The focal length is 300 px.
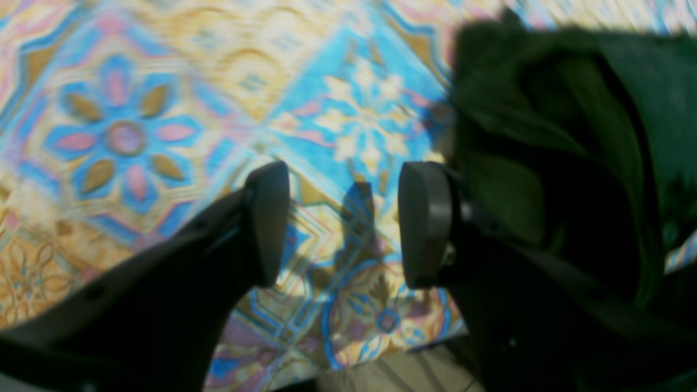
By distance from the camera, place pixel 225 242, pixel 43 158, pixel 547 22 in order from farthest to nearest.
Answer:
pixel 547 22 > pixel 43 158 > pixel 225 242

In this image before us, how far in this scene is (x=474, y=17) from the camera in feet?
0.60

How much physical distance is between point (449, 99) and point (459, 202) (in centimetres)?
12.2

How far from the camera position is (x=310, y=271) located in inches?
6.90

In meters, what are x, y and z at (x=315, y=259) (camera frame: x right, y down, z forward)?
(-0.023, 0.036, 0.175)

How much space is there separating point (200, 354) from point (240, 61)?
5.46 inches

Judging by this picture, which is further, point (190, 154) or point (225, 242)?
point (190, 154)

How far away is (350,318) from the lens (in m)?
0.18

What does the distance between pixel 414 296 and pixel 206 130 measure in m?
0.16

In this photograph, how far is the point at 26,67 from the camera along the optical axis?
133 millimetres

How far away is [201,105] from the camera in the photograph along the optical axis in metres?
0.15

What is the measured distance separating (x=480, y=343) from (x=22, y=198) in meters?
0.20

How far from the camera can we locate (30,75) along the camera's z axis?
13.4 cm

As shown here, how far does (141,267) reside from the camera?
62 millimetres

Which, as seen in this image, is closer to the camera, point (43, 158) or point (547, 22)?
point (43, 158)

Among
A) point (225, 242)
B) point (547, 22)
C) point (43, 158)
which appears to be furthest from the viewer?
point (547, 22)

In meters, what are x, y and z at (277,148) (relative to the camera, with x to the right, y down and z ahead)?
(-0.042, -0.028, 0.164)

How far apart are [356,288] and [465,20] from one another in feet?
0.59

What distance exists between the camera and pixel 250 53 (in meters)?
0.15

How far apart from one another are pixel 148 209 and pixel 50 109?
6.2 cm

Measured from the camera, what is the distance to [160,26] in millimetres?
144

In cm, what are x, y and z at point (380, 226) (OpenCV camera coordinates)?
(1.7, 1.7, 18.2)

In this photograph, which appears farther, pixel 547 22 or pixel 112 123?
pixel 547 22
